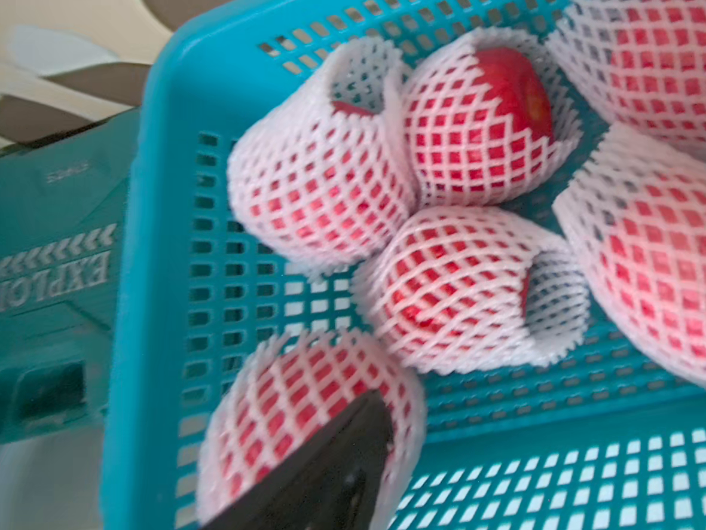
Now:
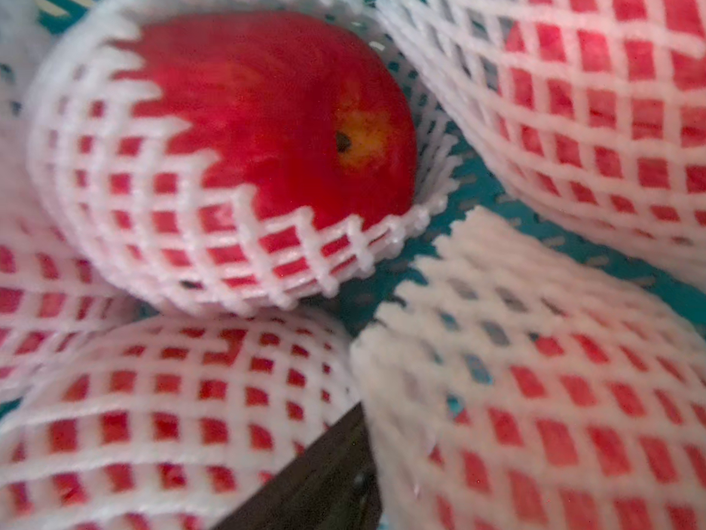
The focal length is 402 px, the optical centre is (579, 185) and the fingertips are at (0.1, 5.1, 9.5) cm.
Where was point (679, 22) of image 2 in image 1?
[697, 19]
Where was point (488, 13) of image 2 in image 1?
[609, 29]
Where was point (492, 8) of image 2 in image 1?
[612, 26]
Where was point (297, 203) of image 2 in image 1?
[525, 126]
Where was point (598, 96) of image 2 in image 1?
[664, 57]
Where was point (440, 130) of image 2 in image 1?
[567, 109]
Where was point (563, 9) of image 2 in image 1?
[646, 21]
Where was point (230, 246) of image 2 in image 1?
[498, 146]
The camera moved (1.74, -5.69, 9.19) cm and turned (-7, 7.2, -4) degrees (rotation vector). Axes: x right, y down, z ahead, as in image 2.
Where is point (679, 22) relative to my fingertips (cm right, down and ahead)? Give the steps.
In image 1: (697, 19)
Lens distortion: small, but non-square pixels can throw off triangulation
Depth by eye ≈ 7.6 cm
Right of the camera ≈ 1.9 cm
Down from the camera ≈ -2.9 cm
Offset = (right, down, depth) − fingertips = (1.9, -2.9, 7.6) − (0.1, 5.1, 9.5) = (1.8, -8.0, -1.9) cm
Between the fingers? no
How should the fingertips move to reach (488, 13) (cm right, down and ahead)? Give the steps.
In image 1: (609, 29)
Lens distortion: small
Corrected for the turn = (609, 29) rotated by (7, -7.2, 4) degrees = (572, -29)
Disparity in x = 572 − 488 = 84 px
Pixels from centre = 572 − 579 = -7 px
Depth = (focal length × move right − pixels from centre × move ahead) ÷ disparity = (402 × 1.74 − (-7) × 9.19) ÷ 84 = (699.48 − (-64.33)) ÷ 84 = 763.81 ÷ 84 = 9.1 cm
Right of the camera ≈ -2.1 cm
Down from the camera ≈ -3.6 cm
Offset = (right, down, depth) − fingertips = (-2.1, -3.6, 9.1) − (0.1, 5.1, 9.5) = (-2.2, -8.7, -0.4) cm
Between the fingers? no
